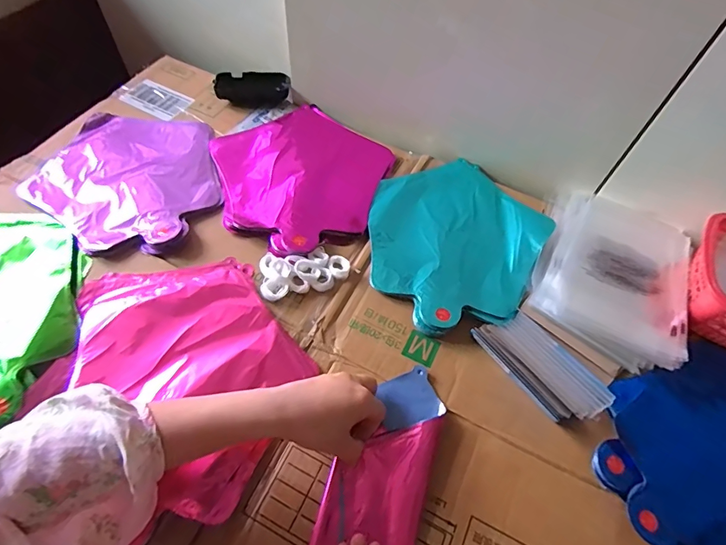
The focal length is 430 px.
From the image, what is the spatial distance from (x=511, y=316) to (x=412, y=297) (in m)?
0.110

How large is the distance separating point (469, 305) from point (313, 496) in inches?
9.81

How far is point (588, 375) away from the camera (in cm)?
45.1

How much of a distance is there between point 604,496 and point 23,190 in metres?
0.728

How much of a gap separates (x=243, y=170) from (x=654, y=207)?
0.539 m

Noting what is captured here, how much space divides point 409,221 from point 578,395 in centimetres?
26.6

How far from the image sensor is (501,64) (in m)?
0.589

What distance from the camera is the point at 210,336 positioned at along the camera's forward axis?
44.8 cm

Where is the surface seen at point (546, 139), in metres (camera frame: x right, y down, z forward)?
(0.253, -0.183, 0.610)

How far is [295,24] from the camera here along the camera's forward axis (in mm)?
582

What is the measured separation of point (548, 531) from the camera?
1.281ft

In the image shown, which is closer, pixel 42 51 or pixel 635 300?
pixel 635 300

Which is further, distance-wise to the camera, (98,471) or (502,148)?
(502,148)

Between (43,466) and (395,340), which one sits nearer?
(43,466)

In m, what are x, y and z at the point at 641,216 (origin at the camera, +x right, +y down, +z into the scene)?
(0.359, -0.072, 0.577)

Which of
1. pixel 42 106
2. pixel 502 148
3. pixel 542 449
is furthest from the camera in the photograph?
pixel 42 106

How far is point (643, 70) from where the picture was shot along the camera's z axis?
0.528 metres

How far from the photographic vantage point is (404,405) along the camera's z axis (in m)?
0.429

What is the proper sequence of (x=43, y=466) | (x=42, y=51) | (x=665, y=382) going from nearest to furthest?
(x=43, y=466) < (x=665, y=382) < (x=42, y=51)

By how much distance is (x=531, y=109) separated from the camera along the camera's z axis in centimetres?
60.5

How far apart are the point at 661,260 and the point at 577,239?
0.105m

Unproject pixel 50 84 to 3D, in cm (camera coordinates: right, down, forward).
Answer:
(-57.0, -34.3, 77.0)

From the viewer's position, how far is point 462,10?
559 mm
